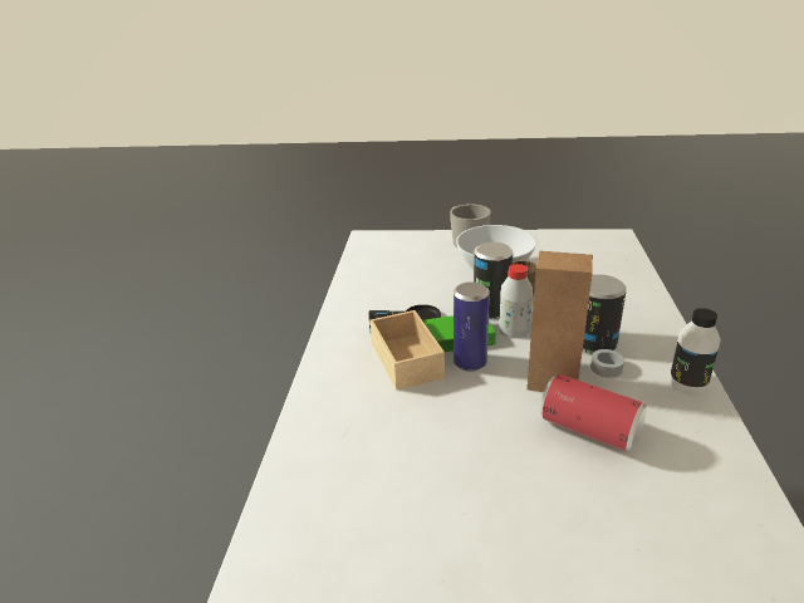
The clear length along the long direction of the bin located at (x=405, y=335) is 121 mm.
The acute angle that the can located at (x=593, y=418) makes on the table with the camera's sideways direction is 35°.
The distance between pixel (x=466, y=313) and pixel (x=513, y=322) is 144 mm.
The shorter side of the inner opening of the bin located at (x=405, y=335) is 70 mm.
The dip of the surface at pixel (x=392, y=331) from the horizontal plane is 90°.
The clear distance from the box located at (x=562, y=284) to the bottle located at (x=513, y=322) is 85 mm.
